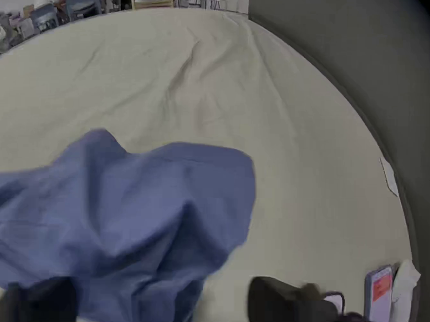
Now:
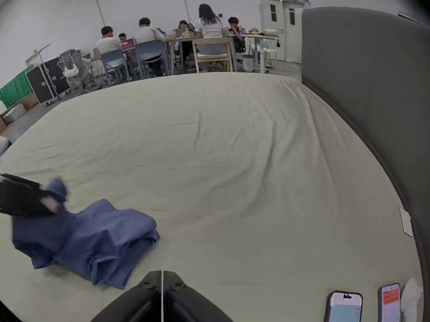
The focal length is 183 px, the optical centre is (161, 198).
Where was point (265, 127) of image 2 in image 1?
[184, 45]
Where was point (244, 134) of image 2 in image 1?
[151, 53]
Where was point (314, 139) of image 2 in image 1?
[255, 59]
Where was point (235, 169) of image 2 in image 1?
[123, 92]
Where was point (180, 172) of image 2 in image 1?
[48, 110]
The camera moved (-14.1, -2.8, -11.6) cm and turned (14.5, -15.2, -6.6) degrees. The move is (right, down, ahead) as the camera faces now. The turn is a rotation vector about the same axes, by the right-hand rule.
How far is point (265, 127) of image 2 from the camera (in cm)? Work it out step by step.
Same point in image 1: (184, 45)
Lens distortion: too large to triangulate
Estimated depth ≈ 48.0 cm
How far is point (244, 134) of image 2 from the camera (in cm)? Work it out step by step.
Same point in image 1: (151, 53)
Lens distortion: too large to triangulate
Estimated depth ≈ 47.4 cm
